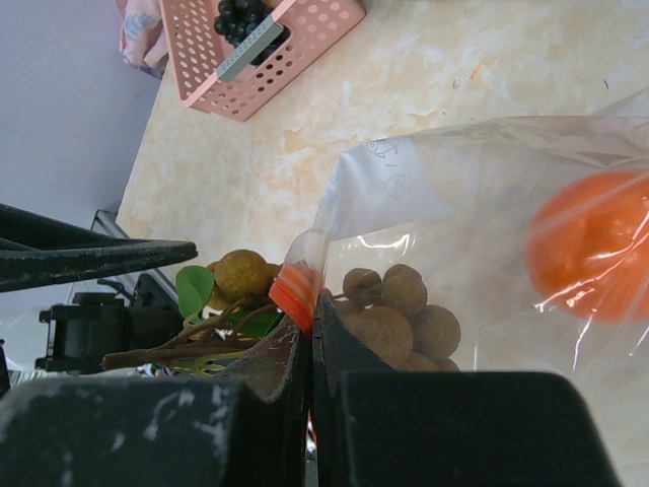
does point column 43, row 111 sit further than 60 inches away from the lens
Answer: no
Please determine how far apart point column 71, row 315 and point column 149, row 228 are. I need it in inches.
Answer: around 8.4 inches
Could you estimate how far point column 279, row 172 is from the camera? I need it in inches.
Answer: around 17.3 inches
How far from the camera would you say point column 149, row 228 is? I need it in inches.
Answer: around 23.5 inches
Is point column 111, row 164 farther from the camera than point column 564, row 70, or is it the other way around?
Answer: point column 111, row 164
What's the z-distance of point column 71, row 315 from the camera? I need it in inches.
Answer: around 16.0 inches
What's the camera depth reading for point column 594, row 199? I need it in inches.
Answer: around 9.4 inches
